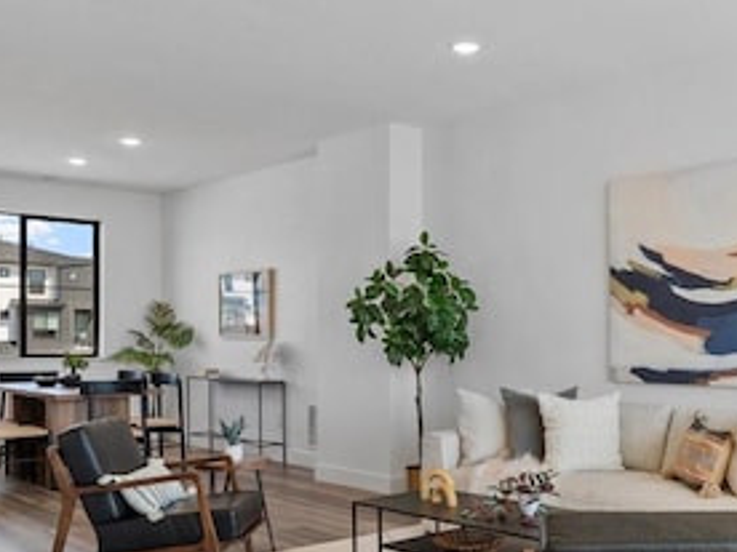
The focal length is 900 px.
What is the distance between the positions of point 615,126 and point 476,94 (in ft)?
3.38

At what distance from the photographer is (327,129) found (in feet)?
24.0

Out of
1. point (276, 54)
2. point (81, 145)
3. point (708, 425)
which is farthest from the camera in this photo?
point (81, 145)

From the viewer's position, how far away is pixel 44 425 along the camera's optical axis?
797 cm

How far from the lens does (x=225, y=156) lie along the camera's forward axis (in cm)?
854

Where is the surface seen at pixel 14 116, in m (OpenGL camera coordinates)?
(-2.57, 1.16, -7.25)

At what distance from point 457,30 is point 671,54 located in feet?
4.26

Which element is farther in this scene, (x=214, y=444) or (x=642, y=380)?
(x=214, y=444)

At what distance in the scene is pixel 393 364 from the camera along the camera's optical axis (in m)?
6.59

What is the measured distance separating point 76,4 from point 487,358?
3.44m

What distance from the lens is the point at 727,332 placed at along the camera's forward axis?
4.92 m

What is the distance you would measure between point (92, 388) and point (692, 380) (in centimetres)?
488

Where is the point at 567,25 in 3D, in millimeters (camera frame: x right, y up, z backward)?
(1072, 1328, -4803)

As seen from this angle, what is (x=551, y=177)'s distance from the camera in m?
6.11

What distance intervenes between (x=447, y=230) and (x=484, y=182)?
1.75 ft

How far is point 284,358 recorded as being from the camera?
8808mm

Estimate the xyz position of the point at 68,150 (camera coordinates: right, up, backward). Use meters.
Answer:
(-2.57, 1.07, -8.48)

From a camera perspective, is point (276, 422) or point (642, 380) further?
point (276, 422)

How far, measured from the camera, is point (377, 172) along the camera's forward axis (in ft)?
23.1

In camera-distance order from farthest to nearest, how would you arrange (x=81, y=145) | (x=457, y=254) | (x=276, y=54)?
(x=81, y=145) > (x=457, y=254) > (x=276, y=54)

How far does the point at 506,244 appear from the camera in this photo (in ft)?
21.1

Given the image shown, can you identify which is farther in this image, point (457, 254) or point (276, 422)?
point (276, 422)

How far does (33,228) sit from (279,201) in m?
2.86
